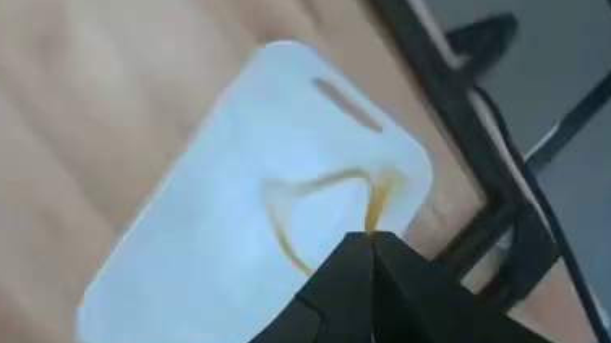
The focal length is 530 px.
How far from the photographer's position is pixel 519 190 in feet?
1.45

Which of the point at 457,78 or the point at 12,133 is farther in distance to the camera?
the point at 457,78

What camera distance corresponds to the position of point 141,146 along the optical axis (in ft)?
1.12

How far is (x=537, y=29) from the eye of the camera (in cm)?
143.5

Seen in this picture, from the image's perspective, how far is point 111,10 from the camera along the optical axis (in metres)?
0.33

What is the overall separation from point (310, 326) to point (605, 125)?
5.588 ft

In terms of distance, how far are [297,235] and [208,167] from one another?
81 mm

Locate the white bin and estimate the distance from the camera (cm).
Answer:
[261, 217], 37.4 cm

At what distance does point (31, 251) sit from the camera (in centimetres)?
31.9

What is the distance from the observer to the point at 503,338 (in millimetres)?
64

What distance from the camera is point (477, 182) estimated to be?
44.9 centimetres

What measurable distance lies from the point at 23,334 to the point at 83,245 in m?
0.06

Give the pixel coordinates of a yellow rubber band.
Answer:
(316, 211)

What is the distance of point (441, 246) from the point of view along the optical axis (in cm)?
43.7

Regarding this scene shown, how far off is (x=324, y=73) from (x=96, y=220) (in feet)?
0.61

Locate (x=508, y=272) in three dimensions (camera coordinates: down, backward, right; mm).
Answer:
(85, -444, 171)

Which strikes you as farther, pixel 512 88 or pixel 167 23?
pixel 512 88

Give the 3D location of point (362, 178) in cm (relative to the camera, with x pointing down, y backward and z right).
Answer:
(0.5, -40.5, 4.3)

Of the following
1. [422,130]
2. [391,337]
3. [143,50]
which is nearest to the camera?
[391,337]
